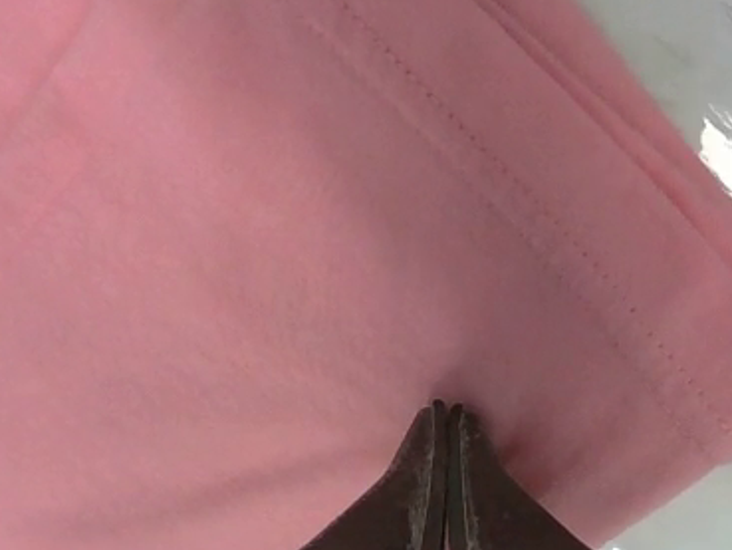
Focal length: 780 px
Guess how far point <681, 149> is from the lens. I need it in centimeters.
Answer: 12.7 cm
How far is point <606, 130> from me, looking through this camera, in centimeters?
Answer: 13.0 cm
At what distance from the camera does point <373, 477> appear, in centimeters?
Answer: 15.5 cm
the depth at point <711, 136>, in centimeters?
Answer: 12.6 cm
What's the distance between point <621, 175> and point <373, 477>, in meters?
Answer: 0.076 m
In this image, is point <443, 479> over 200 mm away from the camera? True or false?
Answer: False
